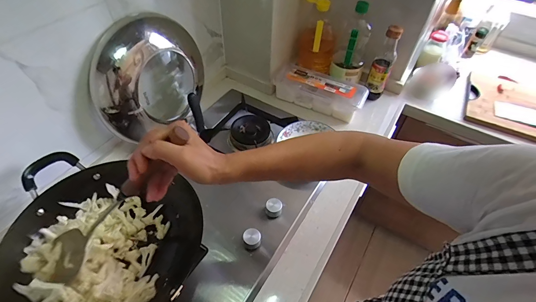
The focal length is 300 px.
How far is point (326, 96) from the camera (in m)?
0.864
